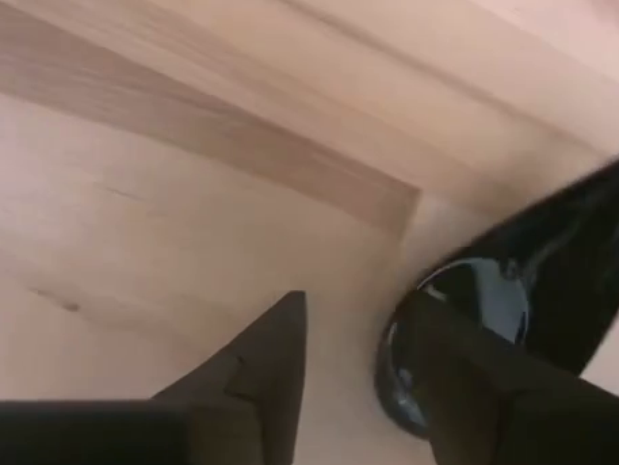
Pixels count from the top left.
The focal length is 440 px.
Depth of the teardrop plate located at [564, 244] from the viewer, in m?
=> 0.089
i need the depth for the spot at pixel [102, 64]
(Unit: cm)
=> 10.0
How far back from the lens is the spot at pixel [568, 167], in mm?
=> 113
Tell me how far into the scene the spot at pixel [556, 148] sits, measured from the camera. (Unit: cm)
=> 11.2
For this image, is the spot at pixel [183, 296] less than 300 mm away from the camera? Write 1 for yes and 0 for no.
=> 1
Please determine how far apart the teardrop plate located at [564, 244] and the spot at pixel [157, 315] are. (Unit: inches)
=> 3.7
